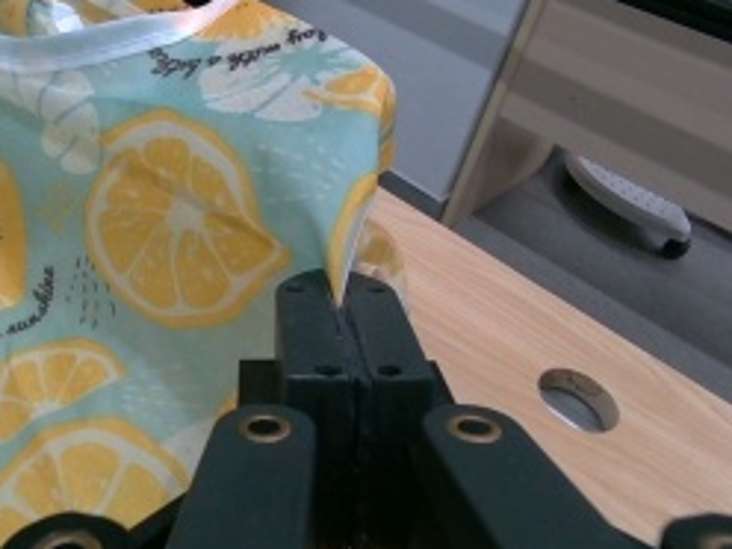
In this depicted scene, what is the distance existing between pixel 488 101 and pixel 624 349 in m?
1.069

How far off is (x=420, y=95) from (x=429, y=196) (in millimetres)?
241

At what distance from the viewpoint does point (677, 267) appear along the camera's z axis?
68.74 inches

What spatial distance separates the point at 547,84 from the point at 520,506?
4.632ft

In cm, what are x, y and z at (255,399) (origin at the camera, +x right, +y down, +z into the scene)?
(-1.5, 1.7, 8.8)

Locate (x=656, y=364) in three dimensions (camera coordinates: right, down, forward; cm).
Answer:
(19.0, 6.0, 45.4)

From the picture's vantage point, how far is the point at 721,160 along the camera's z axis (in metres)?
1.257

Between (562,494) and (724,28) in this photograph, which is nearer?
(562,494)

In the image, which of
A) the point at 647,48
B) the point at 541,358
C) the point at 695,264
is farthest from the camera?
the point at 695,264

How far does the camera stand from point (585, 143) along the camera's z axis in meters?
1.377

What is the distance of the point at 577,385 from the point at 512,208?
1.405 m

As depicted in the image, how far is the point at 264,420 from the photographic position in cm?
7.2

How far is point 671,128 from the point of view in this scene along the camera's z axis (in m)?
1.279

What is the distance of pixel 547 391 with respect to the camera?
40.7cm

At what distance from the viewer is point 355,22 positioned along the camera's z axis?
1.508 m

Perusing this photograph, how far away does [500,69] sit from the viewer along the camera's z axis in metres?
1.391

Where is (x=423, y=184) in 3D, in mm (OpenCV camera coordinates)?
(133, -218, 1596)

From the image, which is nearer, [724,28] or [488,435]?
[488,435]

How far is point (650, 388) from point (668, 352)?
3.686ft

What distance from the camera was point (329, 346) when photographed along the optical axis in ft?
0.291

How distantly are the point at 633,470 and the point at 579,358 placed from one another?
0.084 meters

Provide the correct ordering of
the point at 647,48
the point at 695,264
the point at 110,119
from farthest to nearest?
1. the point at 695,264
2. the point at 647,48
3. the point at 110,119
